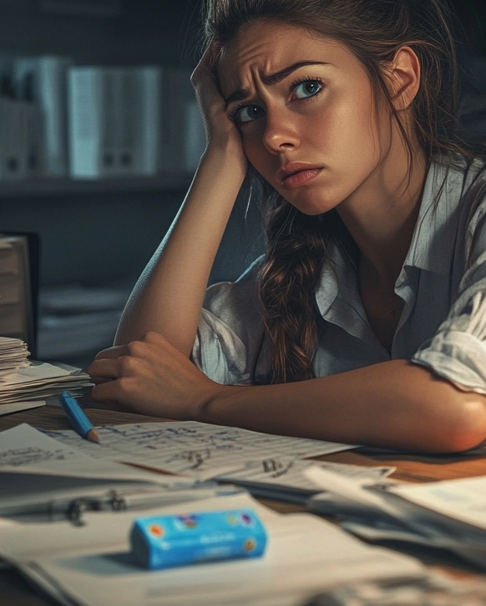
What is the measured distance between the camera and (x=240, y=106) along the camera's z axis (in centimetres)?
145

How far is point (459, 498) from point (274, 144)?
71cm

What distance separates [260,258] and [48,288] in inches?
57.0

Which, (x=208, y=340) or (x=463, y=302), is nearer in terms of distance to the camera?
(x=463, y=302)

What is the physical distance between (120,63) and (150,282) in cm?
185

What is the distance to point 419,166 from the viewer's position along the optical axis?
1.46 m

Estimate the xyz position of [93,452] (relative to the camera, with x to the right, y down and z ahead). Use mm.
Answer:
(-124, 124, 937)

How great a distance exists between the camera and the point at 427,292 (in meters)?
1.37

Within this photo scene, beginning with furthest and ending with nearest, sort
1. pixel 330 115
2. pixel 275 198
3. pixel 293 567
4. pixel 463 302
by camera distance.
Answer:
pixel 275 198
pixel 330 115
pixel 463 302
pixel 293 567

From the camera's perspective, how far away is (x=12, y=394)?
119 centimetres

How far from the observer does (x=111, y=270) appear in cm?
322

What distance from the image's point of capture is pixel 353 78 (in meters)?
1.36

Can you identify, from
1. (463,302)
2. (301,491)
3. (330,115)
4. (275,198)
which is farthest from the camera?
(275,198)

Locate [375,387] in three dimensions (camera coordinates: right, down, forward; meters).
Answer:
(0.12, 0.07, 0.98)

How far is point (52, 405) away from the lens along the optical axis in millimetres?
1185

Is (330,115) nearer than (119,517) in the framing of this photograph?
No

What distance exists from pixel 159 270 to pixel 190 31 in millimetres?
1932

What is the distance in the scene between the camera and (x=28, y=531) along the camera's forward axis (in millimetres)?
697

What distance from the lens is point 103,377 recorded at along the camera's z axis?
1213 millimetres

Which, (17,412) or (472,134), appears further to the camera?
(472,134)

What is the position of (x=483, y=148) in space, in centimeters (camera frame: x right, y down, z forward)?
(31, -20, 144)

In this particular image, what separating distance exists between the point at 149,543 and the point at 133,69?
2.30 metres

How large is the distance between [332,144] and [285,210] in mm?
282
